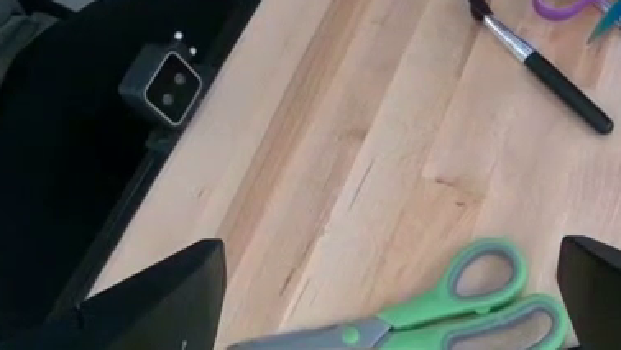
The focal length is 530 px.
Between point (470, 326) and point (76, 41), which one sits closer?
point (470, 326)

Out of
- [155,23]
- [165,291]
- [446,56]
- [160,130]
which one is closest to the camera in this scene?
[165,291]

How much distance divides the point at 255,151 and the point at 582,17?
0.247m

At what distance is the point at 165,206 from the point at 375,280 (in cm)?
16.4

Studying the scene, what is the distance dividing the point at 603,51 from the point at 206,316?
1.112 ft

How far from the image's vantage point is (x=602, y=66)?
33.4 cm

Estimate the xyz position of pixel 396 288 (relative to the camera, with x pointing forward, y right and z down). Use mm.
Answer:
(314, 51, 67)

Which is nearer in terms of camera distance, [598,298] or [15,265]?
[598,298]

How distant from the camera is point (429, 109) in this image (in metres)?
0.360

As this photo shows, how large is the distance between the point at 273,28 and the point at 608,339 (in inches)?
14.99

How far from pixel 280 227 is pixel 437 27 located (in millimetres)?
185

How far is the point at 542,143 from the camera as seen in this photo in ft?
1.065

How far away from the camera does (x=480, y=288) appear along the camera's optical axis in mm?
298

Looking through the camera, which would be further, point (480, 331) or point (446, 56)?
point (446, 56)

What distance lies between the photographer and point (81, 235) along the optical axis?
0.614 metres

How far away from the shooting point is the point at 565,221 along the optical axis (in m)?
0.300

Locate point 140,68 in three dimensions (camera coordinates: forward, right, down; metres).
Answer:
(0.382, -0.117, -0.074)

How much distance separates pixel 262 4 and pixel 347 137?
0.156 metres

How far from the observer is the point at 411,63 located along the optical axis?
14.99 inches

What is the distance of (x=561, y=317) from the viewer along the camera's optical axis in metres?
0.269

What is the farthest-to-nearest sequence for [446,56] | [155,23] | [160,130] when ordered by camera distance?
[155,23], [160,130], [446,56]

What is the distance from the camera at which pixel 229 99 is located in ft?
1.367

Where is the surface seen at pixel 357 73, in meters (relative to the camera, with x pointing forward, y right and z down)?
(0.391, 0.035, -0.075)
